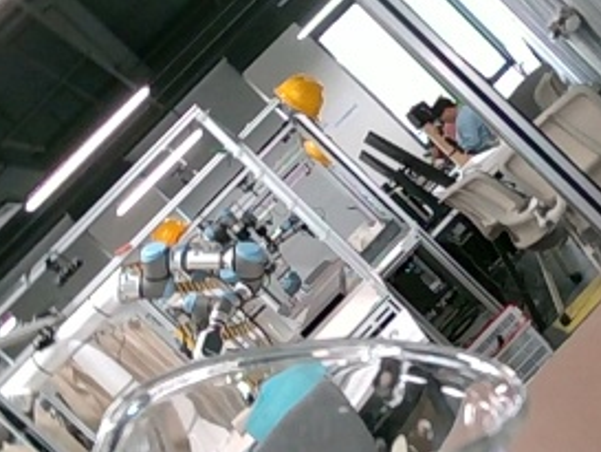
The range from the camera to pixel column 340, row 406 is 0.14 m.
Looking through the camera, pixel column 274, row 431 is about 0.13 m away.
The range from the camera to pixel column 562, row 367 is 1.16 m.
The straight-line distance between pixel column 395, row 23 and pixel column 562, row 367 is 0.54 m.
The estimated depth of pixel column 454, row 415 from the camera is 0.13 m.
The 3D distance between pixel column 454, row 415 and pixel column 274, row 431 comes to 0.03 m.
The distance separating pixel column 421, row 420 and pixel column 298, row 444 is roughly 0.02 m.
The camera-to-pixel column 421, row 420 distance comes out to 0.13 m.
